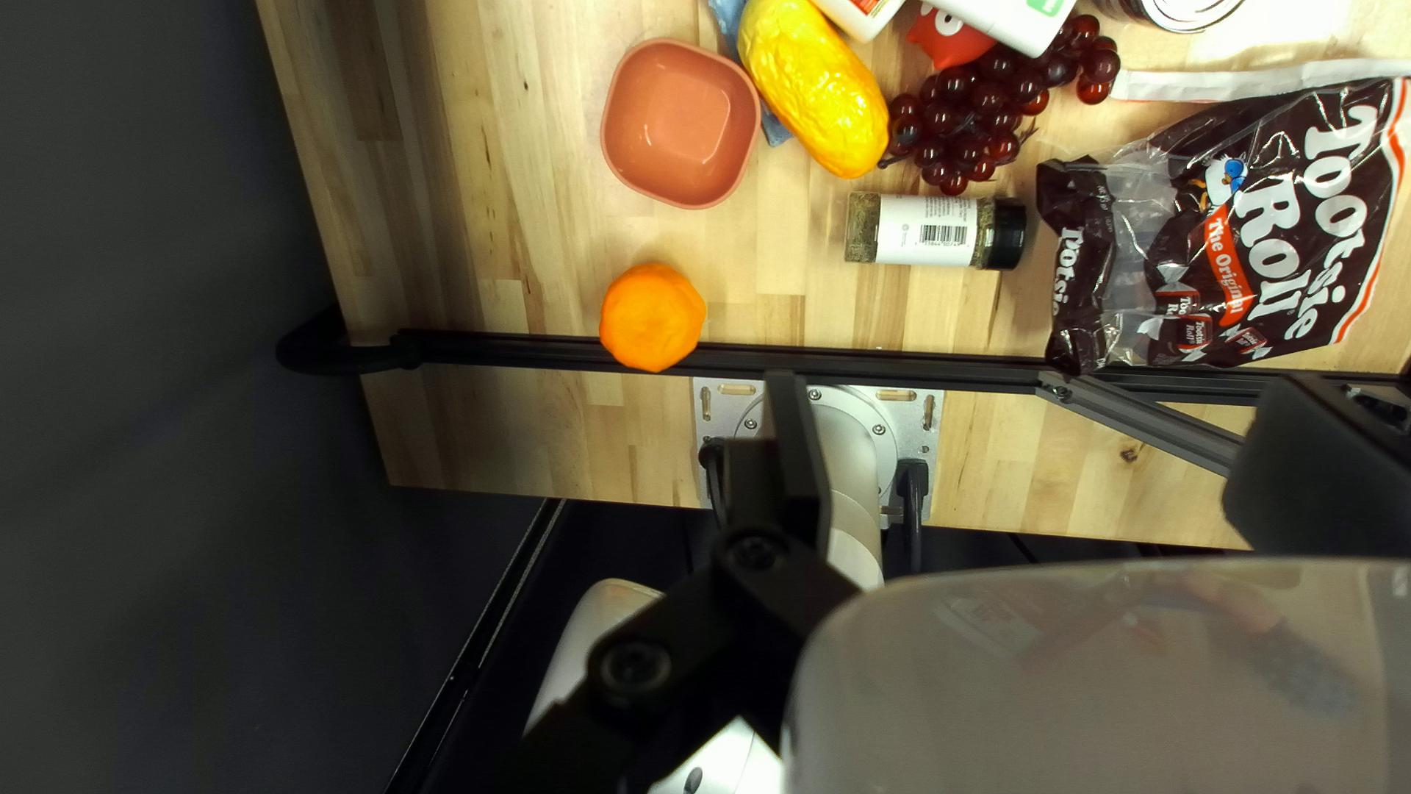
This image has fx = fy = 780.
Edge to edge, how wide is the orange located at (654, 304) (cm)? 6.8 centimeters
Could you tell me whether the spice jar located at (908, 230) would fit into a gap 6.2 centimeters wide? yes
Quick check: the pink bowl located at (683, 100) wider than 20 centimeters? no
